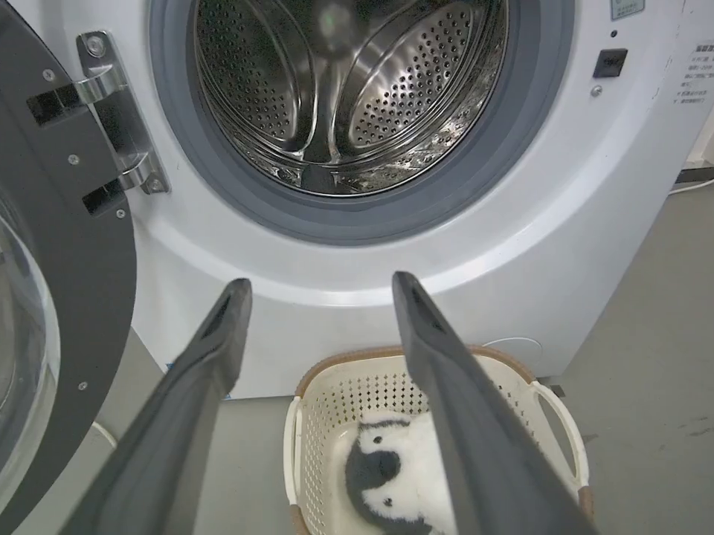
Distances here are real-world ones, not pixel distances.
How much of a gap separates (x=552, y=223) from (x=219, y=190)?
346 mm

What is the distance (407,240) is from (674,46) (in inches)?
10.69

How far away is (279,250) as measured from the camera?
0.410m

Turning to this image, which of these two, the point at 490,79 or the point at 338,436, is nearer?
the point at 490,79

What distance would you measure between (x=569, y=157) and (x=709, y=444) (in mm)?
507

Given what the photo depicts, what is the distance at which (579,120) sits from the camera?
0.343 meters

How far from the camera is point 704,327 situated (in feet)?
2.306

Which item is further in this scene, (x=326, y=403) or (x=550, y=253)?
(x=326, y=403)

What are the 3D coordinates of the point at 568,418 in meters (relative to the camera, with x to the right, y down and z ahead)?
(0.222, 0.161, 0.408)

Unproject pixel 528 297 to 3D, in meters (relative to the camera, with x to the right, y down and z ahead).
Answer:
(0.208, 0.037, 0.470)

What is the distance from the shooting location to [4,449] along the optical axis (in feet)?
0.680

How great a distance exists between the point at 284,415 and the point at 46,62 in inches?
21.41

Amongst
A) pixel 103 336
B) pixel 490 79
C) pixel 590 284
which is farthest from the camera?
pixel 590 284

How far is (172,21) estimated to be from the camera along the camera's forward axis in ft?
0.833

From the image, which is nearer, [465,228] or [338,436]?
[465,228]

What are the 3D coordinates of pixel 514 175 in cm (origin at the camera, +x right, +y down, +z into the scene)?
(15.5, -9.2, 37.6)

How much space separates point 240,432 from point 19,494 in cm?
33.7

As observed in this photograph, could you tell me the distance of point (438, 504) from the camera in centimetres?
41.8

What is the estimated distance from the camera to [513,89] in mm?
339

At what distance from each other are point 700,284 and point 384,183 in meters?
0.747

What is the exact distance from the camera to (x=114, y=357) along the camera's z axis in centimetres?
31.9

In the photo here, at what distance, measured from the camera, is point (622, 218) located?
39.9 centimetres

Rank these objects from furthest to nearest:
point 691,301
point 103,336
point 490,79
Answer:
point 691,301
point 490,79
point 103,336
